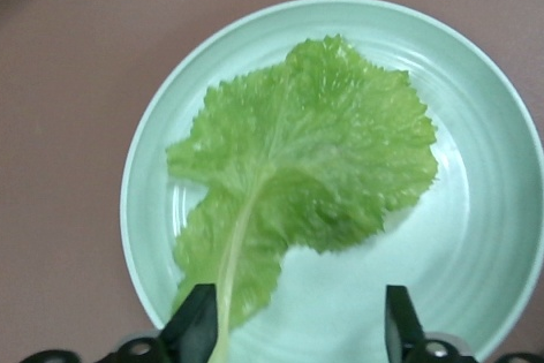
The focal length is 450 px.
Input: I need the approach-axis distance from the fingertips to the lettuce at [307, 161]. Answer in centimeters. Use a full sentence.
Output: Moving straight along its axis, the tool tip reaches the level of the lettuce at [307, 161] after 5 centimeters.
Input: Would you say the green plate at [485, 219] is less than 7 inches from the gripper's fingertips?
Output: Yes.
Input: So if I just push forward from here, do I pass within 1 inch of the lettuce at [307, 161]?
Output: No.
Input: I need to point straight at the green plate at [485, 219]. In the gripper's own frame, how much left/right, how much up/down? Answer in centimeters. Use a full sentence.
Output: To center the green plate at [485, 219] on the tool axis, the gripper moves 9 centimeters right and 3 centimeters up.
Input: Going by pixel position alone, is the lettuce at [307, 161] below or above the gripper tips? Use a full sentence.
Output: In the shot, the lettuce at [307, 161] is above the gripper tips.
